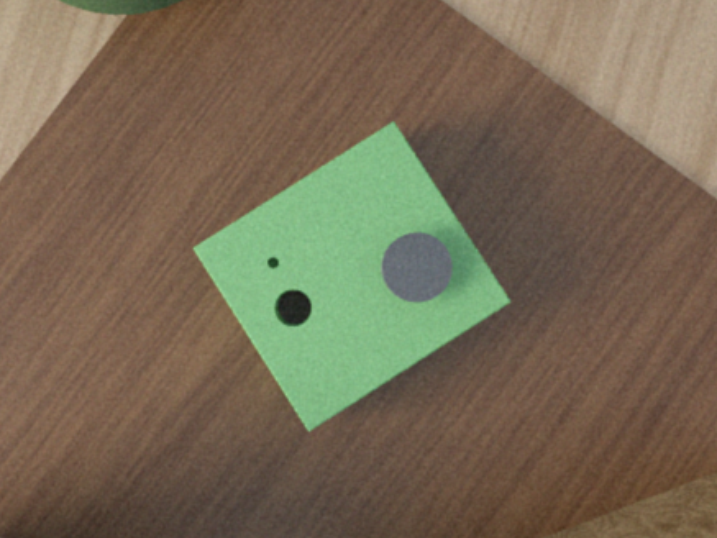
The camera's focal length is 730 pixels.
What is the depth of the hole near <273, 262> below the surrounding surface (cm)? ~0.6cm
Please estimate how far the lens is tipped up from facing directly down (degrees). ~4°
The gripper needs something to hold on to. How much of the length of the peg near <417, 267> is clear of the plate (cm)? ~0.6cm
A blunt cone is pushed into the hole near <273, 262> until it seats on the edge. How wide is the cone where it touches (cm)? ~0.4cm
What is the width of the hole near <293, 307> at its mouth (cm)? ~1.3cm
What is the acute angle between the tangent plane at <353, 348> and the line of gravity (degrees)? ~90°
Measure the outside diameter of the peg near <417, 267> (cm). ~2.4cm
